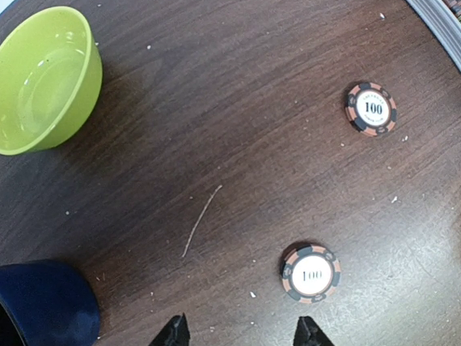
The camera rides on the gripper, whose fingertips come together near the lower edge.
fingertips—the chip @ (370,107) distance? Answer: 16.6 cm.
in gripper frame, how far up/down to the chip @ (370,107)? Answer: Up 6.8 cm.
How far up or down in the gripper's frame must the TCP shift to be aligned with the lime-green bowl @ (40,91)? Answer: Up 8.8 cm.
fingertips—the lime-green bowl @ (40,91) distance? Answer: 23.2 cm.
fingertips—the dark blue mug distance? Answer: 11.4 cm.
